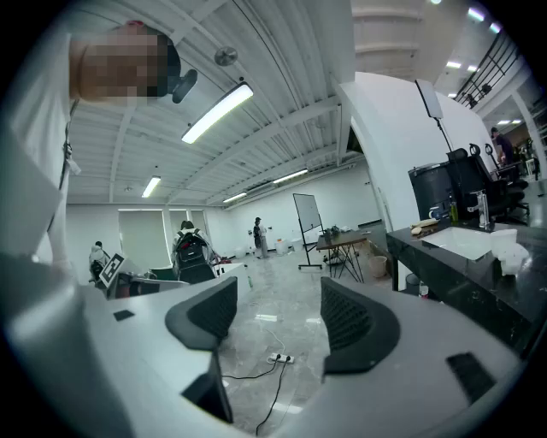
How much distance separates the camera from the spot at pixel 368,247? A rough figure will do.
9 ft
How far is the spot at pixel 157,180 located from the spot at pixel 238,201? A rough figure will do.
11 ft
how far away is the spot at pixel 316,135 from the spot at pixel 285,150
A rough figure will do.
3 ft
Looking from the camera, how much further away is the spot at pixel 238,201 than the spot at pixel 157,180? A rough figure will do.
11 ft
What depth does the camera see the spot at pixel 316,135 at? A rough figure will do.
9 ft
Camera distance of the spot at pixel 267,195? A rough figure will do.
17 ft
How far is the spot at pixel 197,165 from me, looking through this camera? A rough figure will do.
9 ft
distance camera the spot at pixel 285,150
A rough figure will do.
10 ft
